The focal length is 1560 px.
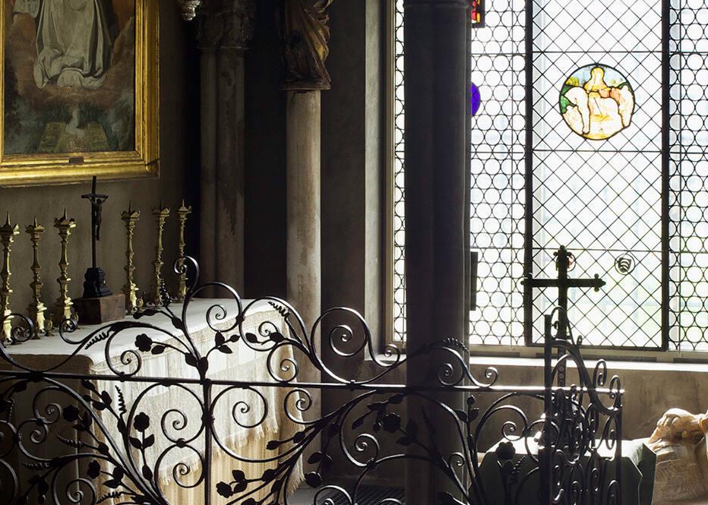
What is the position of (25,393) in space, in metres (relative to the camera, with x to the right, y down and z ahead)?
(-1.47, 0.63, 7.07)

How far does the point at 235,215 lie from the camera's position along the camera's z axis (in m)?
10.8

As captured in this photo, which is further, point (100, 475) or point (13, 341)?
point (13, 341)

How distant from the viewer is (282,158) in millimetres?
10982

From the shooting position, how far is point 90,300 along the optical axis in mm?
8615

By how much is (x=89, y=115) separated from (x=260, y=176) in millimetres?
2152

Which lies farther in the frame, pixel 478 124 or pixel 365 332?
pixel 478 124

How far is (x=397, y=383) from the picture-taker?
396 inches

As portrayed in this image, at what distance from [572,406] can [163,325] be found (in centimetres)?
409

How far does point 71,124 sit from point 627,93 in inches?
157

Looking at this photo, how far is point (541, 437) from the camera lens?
516 cm

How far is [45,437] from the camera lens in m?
6.02

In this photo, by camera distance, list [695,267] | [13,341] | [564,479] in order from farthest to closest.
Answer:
1. [695,267]
2. [13,341]
3. [564,479]

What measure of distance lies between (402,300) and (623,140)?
2.02 metres

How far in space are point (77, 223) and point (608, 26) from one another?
4031mm

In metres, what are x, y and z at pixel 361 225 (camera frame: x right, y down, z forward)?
(0.05, -0.18, 10.93)

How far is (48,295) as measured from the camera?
8.76 m

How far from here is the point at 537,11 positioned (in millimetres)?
10971

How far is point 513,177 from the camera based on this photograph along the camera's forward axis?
10989 mm

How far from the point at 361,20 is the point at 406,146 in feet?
16.7

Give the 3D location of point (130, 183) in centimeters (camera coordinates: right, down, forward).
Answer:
(-139, -43, 987)

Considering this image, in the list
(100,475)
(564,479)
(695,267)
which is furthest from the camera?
(695,267)

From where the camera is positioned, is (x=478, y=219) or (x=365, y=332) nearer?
(x=365, y=332)
